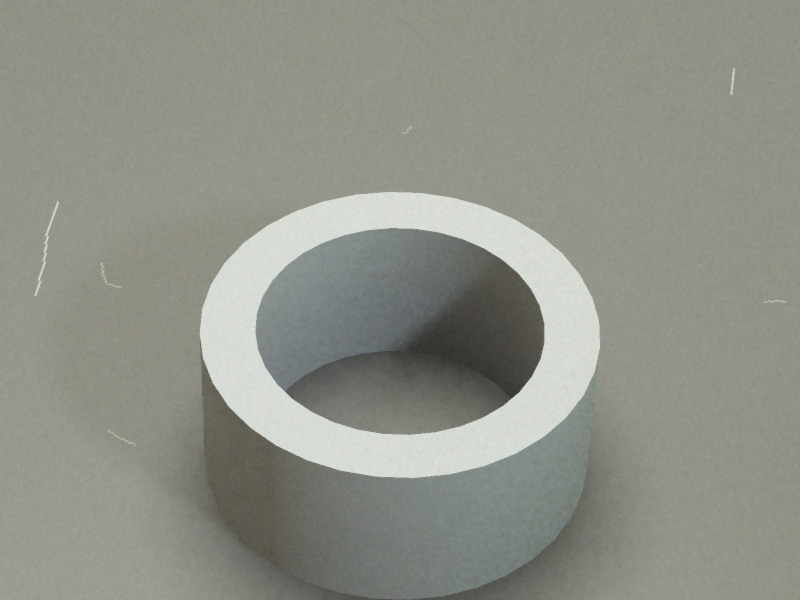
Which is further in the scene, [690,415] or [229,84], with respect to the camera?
[229,84]

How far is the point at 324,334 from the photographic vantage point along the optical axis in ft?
2.54

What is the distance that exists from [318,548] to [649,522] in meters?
0.09

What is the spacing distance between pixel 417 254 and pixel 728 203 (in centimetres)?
12.1

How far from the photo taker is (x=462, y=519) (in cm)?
70.6

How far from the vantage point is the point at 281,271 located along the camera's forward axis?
0.74 meters

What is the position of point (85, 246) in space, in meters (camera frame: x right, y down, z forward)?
(-0.092, -0.016, 0.816)

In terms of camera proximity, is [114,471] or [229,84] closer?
[114,471]

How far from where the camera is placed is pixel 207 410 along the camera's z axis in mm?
728

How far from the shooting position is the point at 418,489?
0.69 meters

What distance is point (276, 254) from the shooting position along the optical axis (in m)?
0.75

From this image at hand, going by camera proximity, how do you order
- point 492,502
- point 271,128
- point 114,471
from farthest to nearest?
point 271,128 → point 114,471 → point 492,502

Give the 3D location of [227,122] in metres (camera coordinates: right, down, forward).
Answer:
(-0.053, -0.055, 0.856)

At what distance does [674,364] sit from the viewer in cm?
78.7

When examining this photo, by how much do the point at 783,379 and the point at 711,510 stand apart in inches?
2.16

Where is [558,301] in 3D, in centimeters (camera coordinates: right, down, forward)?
(4.2, 0.0, 73.6)

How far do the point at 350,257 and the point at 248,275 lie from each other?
3.3 centimetres

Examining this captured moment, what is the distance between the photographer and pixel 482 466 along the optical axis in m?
0.69

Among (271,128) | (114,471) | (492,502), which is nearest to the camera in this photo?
(492,502)

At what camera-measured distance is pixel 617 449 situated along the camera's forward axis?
76.3cm

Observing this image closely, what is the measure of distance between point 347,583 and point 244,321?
0.241 ft

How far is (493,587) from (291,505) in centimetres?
6.0
